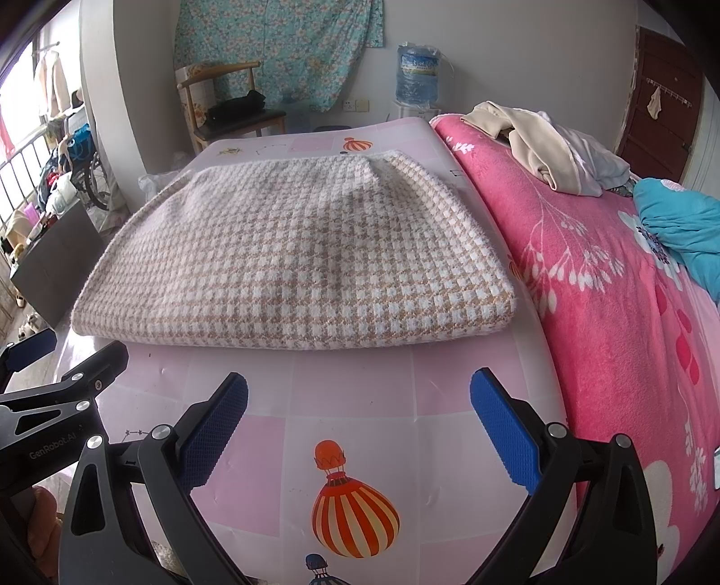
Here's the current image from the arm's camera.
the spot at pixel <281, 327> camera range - 20.0 cm
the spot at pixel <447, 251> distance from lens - 23.3 cm
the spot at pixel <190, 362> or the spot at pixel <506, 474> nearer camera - the spot at pixel <506, 474>
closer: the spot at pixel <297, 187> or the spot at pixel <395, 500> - the spot at pixel <395, 500>
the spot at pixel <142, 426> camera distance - 17.1 cm
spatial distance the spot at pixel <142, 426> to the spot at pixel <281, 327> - 16.6 cm
